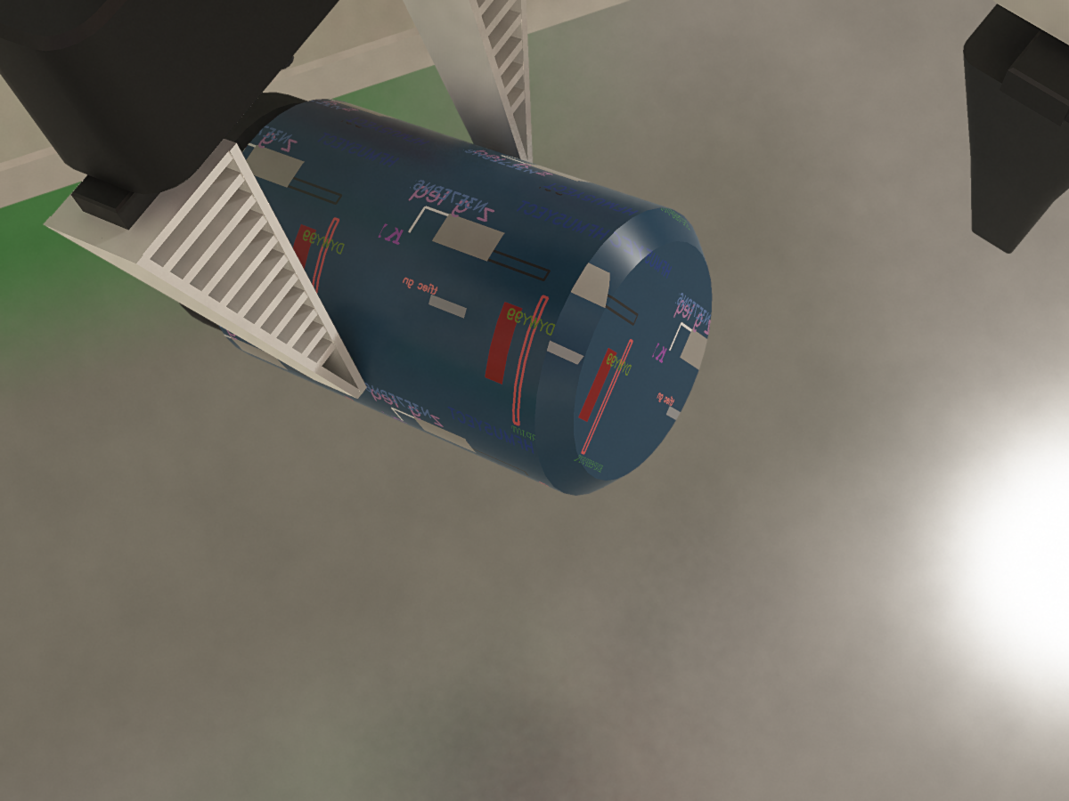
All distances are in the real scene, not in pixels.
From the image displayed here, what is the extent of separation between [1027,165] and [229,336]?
8.79 inches

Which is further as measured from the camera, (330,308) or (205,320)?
(205,320)

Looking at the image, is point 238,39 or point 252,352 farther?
point 252,352

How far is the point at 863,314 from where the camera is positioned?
1.34 m

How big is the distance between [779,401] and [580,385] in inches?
38.00

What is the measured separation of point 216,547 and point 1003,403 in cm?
61.0

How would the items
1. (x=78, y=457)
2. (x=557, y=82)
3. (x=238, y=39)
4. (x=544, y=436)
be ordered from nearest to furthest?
(x=238, y=39)
(x=544, y=436)
(x=78, y=457)
(x=557, y=82)

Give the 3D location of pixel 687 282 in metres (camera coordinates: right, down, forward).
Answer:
(0.035, -0.027, 0.394)

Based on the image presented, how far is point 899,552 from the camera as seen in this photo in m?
1.28

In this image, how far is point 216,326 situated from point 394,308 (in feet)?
0.24

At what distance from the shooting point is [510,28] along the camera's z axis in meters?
0.40

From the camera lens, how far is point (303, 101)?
439 millimetres

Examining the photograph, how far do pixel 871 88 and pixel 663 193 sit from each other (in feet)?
0.64

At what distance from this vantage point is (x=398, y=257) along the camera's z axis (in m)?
0.38

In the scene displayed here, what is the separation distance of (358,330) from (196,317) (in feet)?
0.23

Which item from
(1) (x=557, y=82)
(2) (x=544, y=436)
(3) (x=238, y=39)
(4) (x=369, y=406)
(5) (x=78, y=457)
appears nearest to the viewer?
(3) (x=238, y=39)

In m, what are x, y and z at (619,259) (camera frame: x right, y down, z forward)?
(0.018, -0.030, 0.369)

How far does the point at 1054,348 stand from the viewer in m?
1.33

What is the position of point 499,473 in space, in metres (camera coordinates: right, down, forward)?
(-0.027, 0.056, 1.298)

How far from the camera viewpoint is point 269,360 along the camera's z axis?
428 millimetres

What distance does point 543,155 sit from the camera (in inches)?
54.09

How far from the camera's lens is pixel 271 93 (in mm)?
439

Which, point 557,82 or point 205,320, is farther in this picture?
point 557,82
